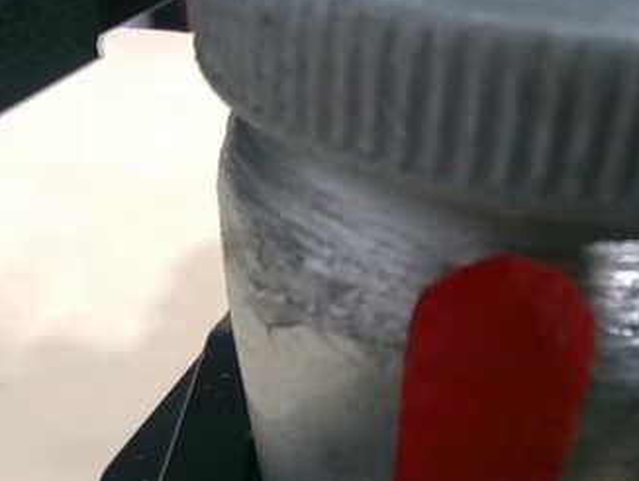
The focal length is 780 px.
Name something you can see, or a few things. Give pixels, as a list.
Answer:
- grey translucent jar [526,432]
- ribbed grey lid [561,40]

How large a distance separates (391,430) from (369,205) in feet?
0.052

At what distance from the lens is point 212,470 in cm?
6.4

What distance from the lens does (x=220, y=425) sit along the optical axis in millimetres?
68

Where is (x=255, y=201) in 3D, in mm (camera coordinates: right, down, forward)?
(-5, -3, 58)

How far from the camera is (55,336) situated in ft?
0.960

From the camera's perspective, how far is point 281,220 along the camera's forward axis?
0.057 m

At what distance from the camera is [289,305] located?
2.23 inches

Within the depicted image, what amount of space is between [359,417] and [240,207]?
18 millimetres

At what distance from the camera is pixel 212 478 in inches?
2.49

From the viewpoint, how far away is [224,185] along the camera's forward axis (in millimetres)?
61

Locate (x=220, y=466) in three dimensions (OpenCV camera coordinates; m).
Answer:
(-0.008, 0.019, 0.064)

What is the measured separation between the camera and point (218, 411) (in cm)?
6.9
